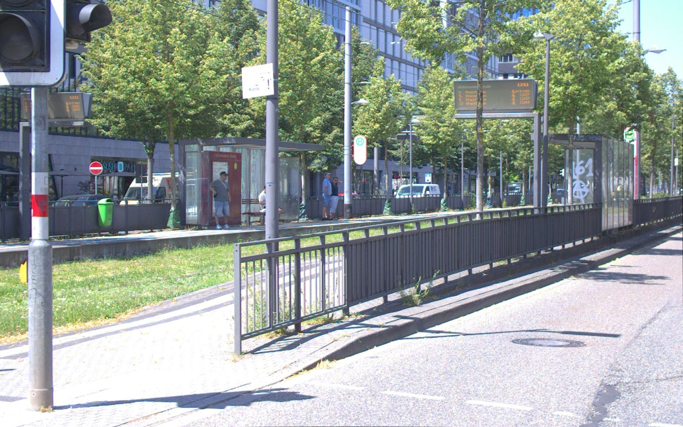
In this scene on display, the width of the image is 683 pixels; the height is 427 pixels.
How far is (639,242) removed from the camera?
32.4 metres

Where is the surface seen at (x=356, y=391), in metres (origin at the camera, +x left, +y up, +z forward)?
(-0.14, -1.46, 9.82)

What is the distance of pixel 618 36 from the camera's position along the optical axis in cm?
3120

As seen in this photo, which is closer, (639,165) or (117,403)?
(117,403)

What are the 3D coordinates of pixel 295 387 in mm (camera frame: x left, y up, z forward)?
(363, -1451, 10000)

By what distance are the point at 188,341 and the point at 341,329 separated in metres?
1.61

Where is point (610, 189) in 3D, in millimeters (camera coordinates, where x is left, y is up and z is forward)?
(-7282, 512, 32695)

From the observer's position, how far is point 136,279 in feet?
70.3

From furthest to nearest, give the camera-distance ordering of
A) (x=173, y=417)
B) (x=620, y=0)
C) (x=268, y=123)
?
(x=268, y=123) → (x=620, y=0) → (x=173, y=417)

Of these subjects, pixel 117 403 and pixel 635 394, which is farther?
pixel 635 394

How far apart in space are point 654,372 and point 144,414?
517 centimetres

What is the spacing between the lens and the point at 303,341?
472 inches

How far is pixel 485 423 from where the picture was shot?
28.0ft

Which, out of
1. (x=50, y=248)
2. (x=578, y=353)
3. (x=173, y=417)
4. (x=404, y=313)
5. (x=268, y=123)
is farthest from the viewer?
(x=268, y=123)

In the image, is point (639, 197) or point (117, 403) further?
point (639, 197)

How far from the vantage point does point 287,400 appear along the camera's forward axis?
9.31m

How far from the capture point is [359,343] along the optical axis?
12000 mm

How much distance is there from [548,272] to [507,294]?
4.56 meters

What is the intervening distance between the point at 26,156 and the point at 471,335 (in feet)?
191

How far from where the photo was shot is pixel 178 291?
1910cm

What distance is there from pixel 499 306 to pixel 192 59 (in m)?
20.7

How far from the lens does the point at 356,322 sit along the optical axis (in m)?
13.5

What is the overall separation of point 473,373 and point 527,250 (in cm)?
987
